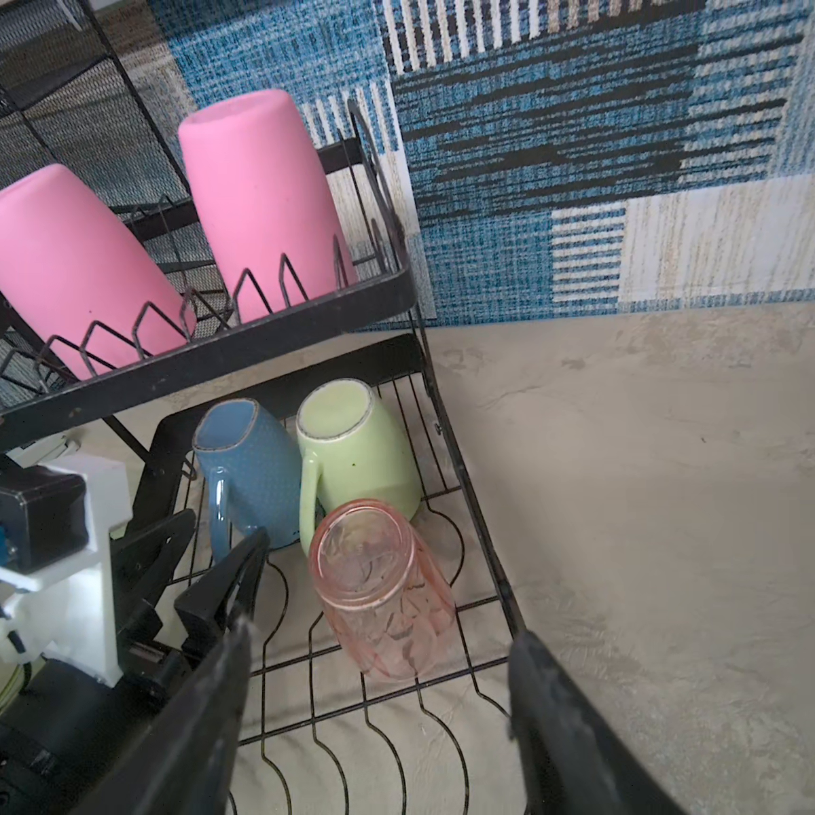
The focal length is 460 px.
the blue mug at (x=248, y=456) offset left or right of the gripper - 10.1 cm left.
the pale-green mug at (x=357, y=460) side relative to gripper (left/right) - Left.
remaining stroke from fingertips to the pale-green mug at (x=357, y=460) - 20.6 cm.
the blue mug at (x=248, y=456) ahead of fingertips along the tool axis - 22.9 cm.
